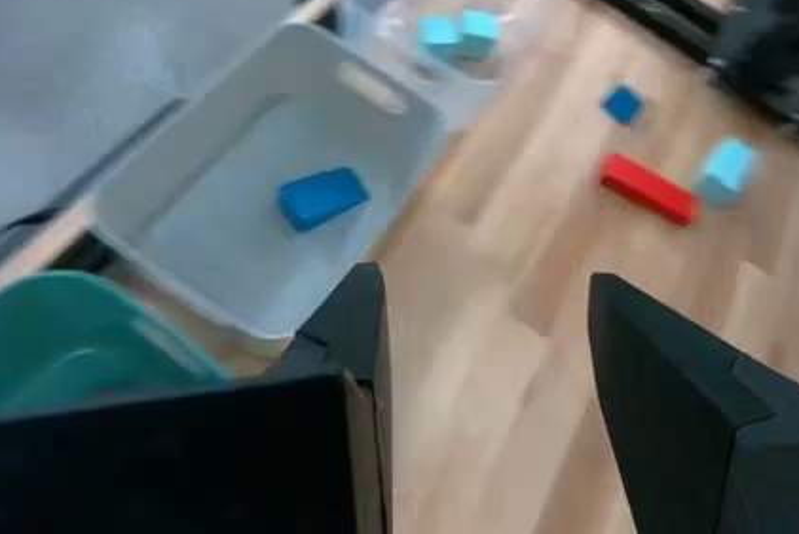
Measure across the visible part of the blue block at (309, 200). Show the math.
Actual span ≈ 5.9 cm
Opposite edges: (283, 214), (355, 176)
Span in the image = √((355 - 283)² + (214 - 176)²) = 81 px
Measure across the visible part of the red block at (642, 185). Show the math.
Actual span ≈ 9.5 cm
Opposite edges: (602, 165), (697, 213)
Span in the image = √((697 - 602)² + (213 - 165)²) = 106 px
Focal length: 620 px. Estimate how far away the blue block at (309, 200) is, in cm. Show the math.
Distance = focal length · actual span / span in the image = 620 · 5.9 / 81 = 45.2 cm
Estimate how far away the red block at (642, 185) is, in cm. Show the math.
Distance = focal length · actual span / span in the image = 620 · 9.5 / 106 = 55.6 cm
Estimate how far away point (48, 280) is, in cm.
30.2
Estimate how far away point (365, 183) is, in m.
0.46
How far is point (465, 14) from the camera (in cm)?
54.1
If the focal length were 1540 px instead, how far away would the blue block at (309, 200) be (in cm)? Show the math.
Distance = focal length · actual span / span in the image = 1540 · 5.9 / 81 = 112.2 cm
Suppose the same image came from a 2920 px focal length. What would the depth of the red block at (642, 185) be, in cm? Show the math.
Distance = focal length · actual span / span in the image = 2920 · 9.5 / 106 = 261.7 cm
